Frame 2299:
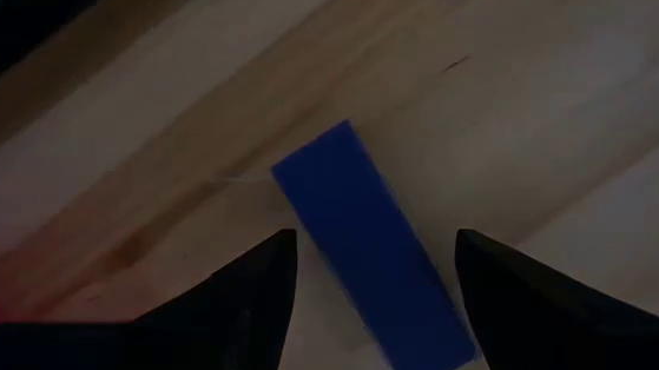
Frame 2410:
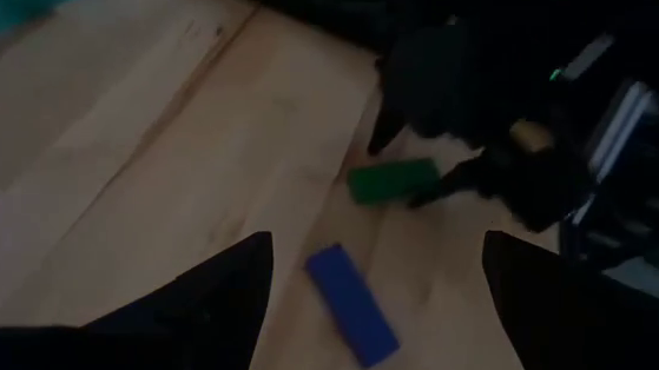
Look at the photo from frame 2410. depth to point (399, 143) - 34.1 cm
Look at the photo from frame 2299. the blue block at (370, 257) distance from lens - 10.1 cm
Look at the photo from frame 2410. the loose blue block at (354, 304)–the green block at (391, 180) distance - 11.1 cm
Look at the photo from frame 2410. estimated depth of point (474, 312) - 26.8 cm
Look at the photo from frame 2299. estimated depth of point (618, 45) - 10.6 cm
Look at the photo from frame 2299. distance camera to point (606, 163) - 10.9 cm
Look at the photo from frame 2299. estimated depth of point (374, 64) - 11.1 cm
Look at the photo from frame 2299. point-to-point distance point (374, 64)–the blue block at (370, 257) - 5.5 cm
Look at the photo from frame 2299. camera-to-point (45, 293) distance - 12.4 cm
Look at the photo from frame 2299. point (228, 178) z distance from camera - 11.7 cm
